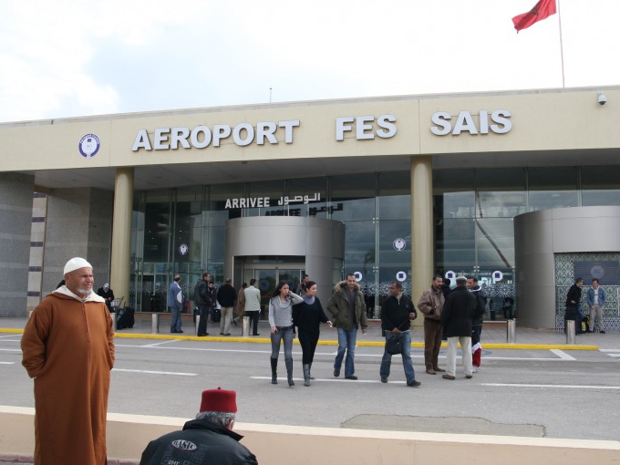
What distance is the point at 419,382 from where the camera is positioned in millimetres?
9162

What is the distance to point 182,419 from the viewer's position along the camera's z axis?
5.12m

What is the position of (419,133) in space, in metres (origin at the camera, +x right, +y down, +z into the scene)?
(3.86, -3.47, 19.32)

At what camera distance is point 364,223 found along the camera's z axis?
76.9 feet

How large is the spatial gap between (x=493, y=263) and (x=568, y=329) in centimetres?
720

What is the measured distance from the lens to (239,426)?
4.67 meters

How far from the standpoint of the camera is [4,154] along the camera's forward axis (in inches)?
923

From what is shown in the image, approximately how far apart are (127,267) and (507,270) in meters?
15.2

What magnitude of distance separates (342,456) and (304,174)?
20057 millimetres

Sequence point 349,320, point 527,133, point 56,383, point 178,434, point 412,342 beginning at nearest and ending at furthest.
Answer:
1. point 178,434
2. point 56,383
3. point 349,320
4. point 412,342
5. point 527,133

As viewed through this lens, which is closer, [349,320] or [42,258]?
[349,320]

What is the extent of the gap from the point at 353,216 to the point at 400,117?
557cm

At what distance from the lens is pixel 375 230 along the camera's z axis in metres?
23.2

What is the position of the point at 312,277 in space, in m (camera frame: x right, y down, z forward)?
(0.09, 1.72, 21.09)

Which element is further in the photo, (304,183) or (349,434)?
(304,183)

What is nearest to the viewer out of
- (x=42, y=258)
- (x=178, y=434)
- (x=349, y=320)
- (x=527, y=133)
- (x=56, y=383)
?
(x=178, y=434)

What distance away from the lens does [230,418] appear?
277cm

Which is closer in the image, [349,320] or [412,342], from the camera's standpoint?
[349,320]

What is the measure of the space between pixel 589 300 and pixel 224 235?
15.2 meters

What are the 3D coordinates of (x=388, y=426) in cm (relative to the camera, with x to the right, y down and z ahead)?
(91, 224, 638)

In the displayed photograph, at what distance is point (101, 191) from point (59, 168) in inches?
240

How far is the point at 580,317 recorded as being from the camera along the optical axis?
56.5ft

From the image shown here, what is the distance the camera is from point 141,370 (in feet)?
35.2
